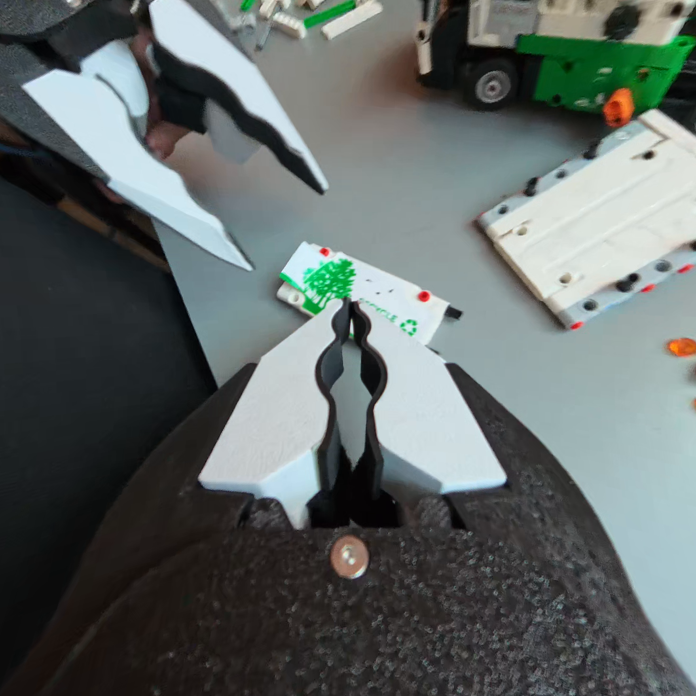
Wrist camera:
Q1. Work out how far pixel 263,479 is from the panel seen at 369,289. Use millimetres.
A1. Looks like 123 millimetres.

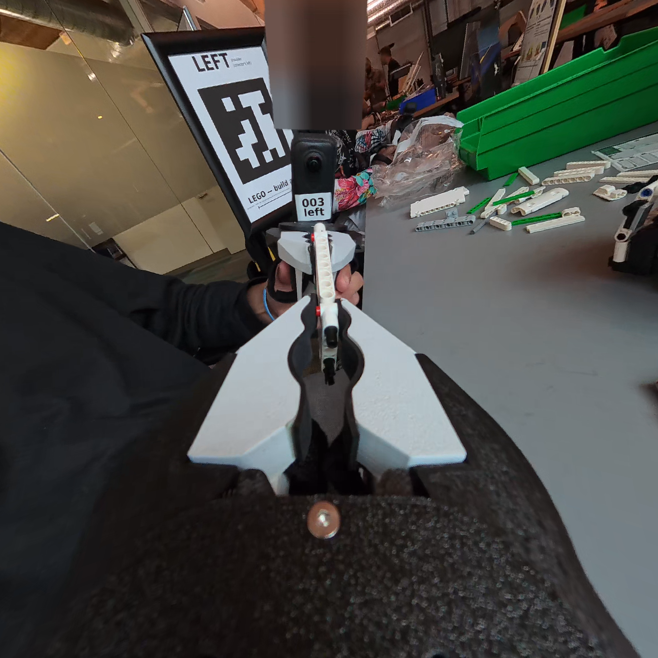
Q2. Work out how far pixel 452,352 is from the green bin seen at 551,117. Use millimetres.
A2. Looks like 461 millimetres.

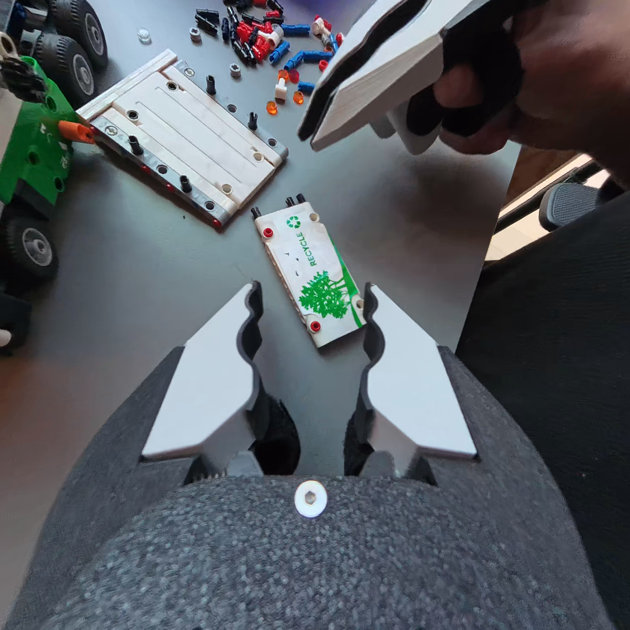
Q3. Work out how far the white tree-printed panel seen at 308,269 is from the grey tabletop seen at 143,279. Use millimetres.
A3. Looks like 94 millimetres.

